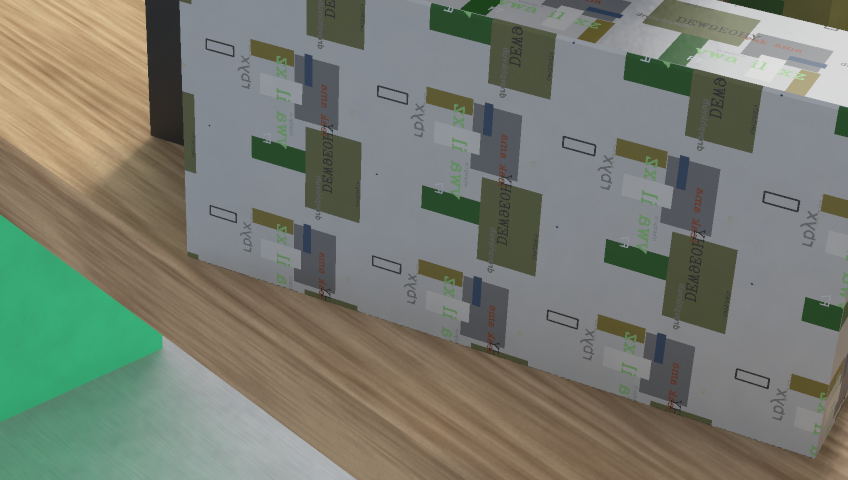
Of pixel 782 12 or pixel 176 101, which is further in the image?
pixel 782 12

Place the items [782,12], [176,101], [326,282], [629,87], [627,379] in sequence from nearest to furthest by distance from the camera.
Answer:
1. [629,87]
2. [627,379]
3. [326,282]
4. [176,101]
5. [782,12]

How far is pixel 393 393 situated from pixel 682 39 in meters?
0.12

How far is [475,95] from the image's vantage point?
463 mm

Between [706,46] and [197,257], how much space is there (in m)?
0.16

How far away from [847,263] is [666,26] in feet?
0.23

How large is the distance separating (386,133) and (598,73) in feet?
0.21

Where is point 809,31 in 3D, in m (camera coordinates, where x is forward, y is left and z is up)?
(0.451, -0.091, 0.049)

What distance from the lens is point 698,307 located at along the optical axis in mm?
462

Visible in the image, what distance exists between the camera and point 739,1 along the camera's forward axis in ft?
2.16

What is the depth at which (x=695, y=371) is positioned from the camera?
0.47 m

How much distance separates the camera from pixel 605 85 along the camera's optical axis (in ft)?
1.46

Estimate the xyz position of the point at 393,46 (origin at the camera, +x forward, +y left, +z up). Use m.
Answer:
(0.467, 0.007, 0.047)

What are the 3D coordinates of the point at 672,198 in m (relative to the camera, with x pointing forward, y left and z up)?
(0.450, -0.059, 0.010)

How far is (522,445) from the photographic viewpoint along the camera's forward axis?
468 mm

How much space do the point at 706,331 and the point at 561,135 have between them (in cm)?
6.0

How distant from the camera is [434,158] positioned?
0.48 m

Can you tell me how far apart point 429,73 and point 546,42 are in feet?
0.11

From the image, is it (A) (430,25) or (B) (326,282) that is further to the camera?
(B) (326,282)

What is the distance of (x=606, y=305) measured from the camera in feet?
1.55

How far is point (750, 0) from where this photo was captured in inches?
25.79

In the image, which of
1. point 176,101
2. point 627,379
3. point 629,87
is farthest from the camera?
point 176,101
